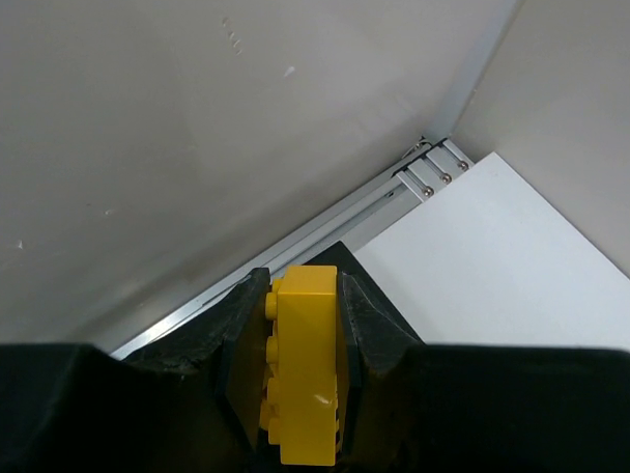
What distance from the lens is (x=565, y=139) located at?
37.3 cm

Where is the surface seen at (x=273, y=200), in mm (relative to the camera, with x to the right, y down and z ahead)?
(-32, -27, 313)

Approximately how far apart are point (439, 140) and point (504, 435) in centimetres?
46.7

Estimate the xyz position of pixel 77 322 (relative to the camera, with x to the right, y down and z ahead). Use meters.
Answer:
(-0.148, 0.053, 0.253)

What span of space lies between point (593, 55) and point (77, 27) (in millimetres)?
363

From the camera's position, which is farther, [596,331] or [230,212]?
[596,331]

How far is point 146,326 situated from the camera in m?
0.332

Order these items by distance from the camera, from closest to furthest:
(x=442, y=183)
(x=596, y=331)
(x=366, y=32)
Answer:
(x=366, y=32) → (x=596, y=331) → (x=442, y=183)

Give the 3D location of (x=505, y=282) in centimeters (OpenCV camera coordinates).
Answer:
(17.3, 4.2, 36.8)

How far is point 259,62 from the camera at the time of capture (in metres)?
0.191

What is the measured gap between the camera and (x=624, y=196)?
0.358 metres

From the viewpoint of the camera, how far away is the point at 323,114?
267 millimetres

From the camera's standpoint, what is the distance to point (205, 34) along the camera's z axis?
159 mm

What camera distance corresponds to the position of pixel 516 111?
39.7 centimetres

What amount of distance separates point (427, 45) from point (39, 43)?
0.824 feet

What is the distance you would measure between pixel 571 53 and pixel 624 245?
0.187 m

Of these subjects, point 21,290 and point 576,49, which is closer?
point 21,290

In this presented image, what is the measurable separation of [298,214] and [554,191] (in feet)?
0.863

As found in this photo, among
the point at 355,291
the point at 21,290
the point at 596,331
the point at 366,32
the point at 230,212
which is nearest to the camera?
the point at 355,291

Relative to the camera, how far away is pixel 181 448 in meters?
0.060

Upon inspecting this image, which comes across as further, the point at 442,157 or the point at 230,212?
the point at 442,157

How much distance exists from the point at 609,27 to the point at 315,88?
0.241m

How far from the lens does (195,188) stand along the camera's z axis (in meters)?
0.232
